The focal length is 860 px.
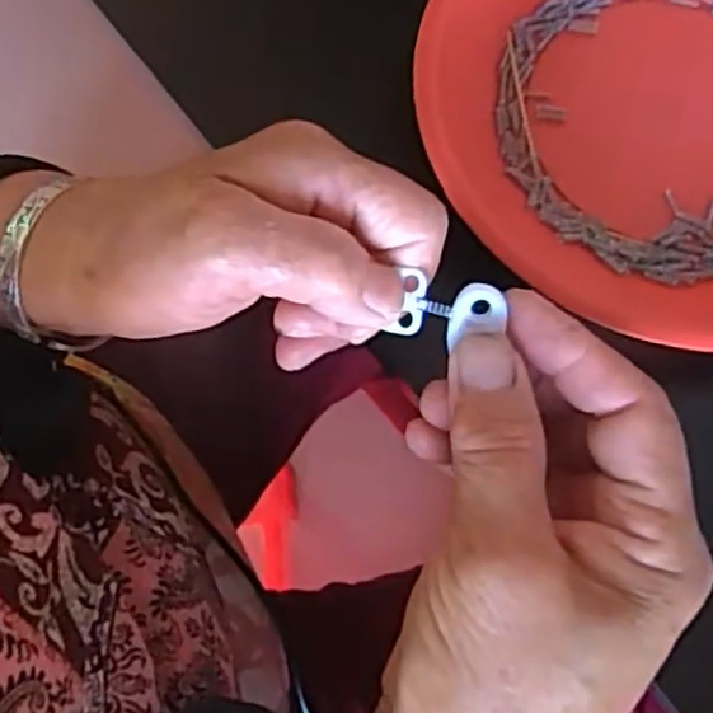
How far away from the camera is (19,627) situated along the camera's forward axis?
0.737ft

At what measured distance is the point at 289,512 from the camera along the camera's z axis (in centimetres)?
99.4

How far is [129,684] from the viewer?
0.855 feet

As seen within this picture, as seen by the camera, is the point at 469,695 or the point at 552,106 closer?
the point at 469,695

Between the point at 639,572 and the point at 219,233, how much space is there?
0.128 meters

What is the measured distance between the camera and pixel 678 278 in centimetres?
31.1

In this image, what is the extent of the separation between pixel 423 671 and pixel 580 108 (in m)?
0.222

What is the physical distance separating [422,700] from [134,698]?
0.098 meters

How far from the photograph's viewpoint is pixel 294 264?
0.214 m

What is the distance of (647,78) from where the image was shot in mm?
336

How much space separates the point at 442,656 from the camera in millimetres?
206

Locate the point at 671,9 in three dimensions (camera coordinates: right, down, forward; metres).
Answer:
(0.130, -0.143, 0.346)

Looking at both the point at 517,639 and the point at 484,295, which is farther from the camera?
the point at 484,295

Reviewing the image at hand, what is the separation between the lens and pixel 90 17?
1430 millimetres

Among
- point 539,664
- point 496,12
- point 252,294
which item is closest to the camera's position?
point 539,664

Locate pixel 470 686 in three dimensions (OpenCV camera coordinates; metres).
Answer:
(0.025, 0.073, 0.202)

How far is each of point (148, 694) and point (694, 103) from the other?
0.288 meters

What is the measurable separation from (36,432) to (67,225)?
0.077 meters

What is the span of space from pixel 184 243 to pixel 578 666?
13.3 cm

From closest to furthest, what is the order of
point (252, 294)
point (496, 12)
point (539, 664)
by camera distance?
point (539, 664)
point (252, 294)
point (496, 12)

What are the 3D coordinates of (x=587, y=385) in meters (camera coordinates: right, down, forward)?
(0.059, 0.007, 0.225)

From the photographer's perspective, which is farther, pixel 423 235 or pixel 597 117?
pixel 597 117

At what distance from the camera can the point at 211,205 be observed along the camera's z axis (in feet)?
0.693
